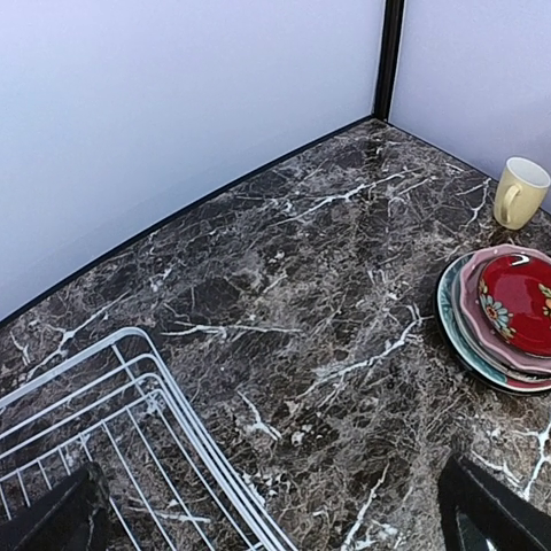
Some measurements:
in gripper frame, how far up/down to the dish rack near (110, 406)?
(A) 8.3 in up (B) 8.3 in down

B

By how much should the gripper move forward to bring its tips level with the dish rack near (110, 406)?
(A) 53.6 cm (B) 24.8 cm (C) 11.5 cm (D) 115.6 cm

B

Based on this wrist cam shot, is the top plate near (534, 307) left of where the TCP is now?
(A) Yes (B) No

B

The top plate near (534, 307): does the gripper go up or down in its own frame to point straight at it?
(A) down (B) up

A

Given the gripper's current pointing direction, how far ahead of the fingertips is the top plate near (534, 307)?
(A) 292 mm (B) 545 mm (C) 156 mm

A

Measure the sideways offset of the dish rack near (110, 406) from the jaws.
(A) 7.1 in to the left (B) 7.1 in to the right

A

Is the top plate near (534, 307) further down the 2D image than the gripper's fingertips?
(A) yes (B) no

B

